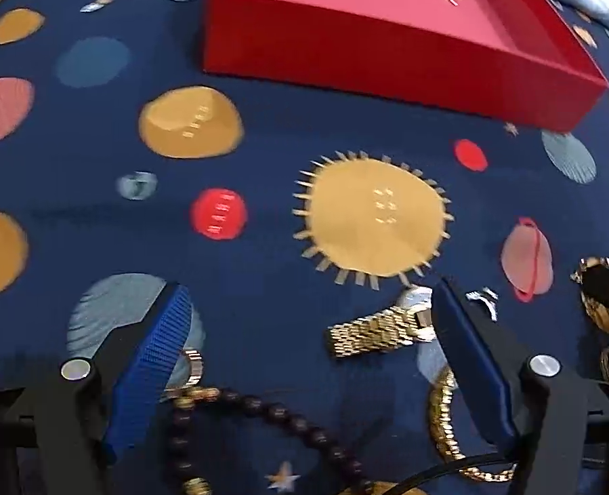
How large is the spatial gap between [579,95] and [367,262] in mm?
175

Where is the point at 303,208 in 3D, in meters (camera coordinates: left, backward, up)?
(0.000, -0.171, 0.016)

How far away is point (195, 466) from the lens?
0.393ft

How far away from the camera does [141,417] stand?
0.269ft

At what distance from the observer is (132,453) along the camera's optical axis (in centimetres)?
11.7

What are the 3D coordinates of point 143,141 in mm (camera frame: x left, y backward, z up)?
(71, -169, 45)

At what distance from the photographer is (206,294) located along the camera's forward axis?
14.7cm

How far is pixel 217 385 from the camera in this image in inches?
5.28

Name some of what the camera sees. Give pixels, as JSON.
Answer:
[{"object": "thick gold chain", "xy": [444, 418]}]

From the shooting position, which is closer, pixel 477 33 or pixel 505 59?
pixel 505 59

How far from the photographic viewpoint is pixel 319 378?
143 mm

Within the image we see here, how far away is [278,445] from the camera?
130mm

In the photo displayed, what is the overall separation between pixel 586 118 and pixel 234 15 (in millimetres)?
273

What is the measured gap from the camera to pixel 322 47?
0.180 metres

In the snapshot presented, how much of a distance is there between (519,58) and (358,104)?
92mm

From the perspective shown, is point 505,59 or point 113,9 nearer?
point 505,59

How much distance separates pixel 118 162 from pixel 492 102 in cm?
20.0
